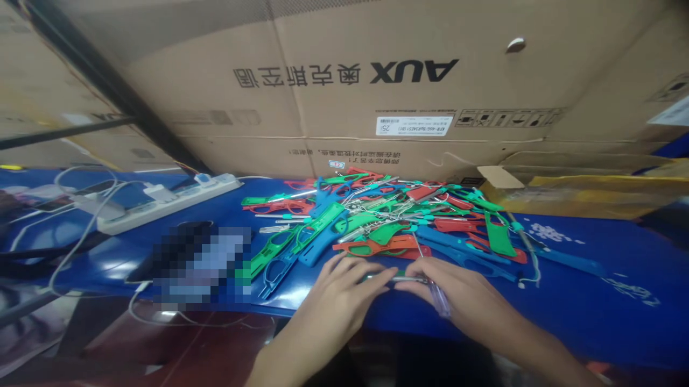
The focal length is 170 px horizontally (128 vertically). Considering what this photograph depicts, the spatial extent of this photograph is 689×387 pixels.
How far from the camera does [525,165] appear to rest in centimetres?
40.0

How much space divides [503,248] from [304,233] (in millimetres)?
371

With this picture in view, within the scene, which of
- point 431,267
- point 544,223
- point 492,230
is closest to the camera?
point 431,267

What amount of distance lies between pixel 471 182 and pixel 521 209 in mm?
131

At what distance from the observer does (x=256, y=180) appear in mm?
560

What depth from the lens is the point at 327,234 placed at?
13.04 inches

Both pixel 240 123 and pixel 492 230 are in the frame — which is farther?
pixel 240 123

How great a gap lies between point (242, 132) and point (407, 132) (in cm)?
39.3

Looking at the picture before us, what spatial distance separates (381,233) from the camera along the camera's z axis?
32.3cm

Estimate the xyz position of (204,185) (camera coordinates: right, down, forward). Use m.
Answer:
(-0.390, -0.030, 0.464)

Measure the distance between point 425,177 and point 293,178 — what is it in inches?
15.48

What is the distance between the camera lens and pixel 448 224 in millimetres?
354

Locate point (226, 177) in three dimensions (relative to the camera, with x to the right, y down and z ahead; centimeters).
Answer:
(-35.8, -6.1, 49.8)

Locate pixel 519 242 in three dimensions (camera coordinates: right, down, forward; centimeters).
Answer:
(32.2, 12.3, 33.0)

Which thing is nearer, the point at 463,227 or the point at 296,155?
the point at 463,227

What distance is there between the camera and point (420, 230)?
0.345 metres

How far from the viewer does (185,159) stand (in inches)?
21.47

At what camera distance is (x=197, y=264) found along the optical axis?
315 millimetres

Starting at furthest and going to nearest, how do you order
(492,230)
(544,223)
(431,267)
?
(544,223) → (492,230) → (431,267)

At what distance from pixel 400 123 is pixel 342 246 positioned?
1.112 feet

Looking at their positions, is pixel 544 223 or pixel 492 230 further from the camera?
pixel 544 223

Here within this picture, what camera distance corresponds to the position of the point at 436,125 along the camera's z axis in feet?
1.147

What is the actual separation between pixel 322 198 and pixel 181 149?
48.6 cm
